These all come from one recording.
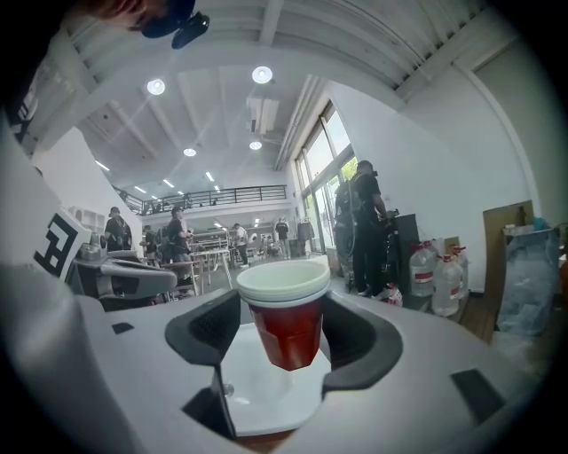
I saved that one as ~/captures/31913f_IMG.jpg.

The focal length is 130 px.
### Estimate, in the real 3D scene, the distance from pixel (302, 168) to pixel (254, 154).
8.2 ft

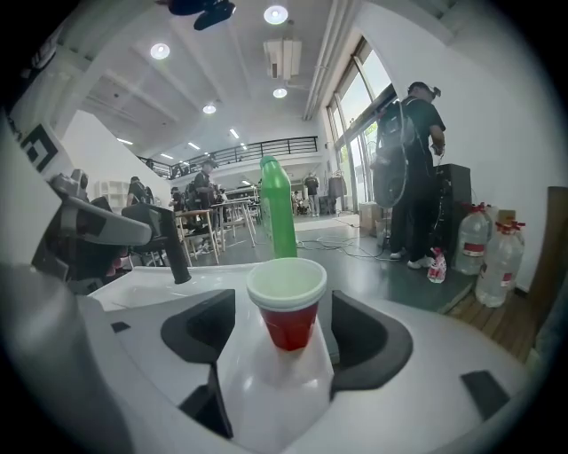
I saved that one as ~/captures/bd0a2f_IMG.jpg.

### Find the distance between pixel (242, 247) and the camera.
7.1 ft

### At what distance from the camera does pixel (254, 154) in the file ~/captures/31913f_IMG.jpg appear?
19.6 ft

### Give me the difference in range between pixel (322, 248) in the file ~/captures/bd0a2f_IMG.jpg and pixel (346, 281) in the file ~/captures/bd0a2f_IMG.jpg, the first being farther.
2.5 ft

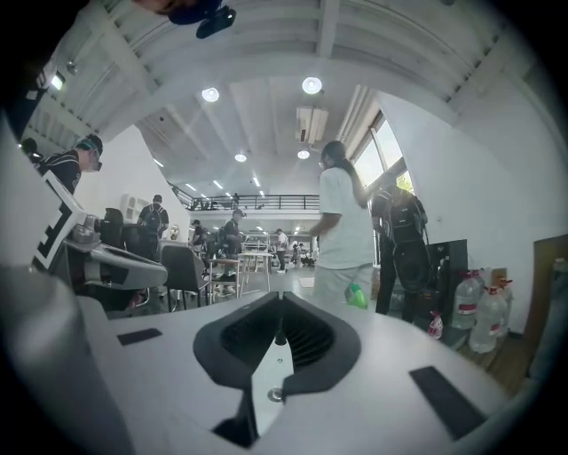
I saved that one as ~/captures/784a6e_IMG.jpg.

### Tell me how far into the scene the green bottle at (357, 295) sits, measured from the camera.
1.3 ft

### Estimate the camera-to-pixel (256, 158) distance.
19.9 ft

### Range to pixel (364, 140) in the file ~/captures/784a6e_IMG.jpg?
11.7 ft

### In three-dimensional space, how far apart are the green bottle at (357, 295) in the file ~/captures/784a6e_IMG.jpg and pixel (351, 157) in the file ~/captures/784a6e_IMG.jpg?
18.4 ft

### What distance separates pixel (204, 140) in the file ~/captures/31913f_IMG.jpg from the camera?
15.3 ft

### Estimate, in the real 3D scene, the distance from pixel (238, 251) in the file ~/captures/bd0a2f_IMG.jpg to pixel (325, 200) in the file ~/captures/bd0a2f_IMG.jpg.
13.6 ft

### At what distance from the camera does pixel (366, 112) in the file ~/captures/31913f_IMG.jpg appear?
5.7 ft

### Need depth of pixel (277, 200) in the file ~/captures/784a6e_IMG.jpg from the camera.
21.6 ft

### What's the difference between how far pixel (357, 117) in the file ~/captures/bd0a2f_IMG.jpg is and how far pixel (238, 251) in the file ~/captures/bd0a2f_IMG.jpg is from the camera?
2.5 ft

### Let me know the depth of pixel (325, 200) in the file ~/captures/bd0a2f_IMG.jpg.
16.7 ft

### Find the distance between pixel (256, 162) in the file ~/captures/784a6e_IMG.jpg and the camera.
20.6 ft

